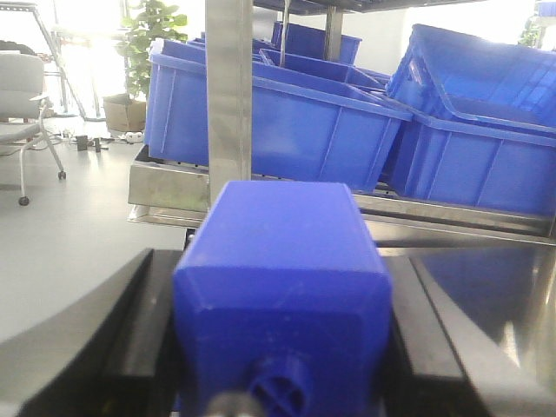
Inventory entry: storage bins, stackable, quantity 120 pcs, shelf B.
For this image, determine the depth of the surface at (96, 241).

82.5 inches.

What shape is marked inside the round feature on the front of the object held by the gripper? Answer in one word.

Cross

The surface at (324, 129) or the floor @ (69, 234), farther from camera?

It would be the floor @ (69, 234).

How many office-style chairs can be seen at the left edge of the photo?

There is one chair at the left edge.

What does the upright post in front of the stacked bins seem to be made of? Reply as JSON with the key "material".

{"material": "metal"}

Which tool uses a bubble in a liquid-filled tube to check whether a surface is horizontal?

A spirit level

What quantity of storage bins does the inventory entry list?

120 pcs

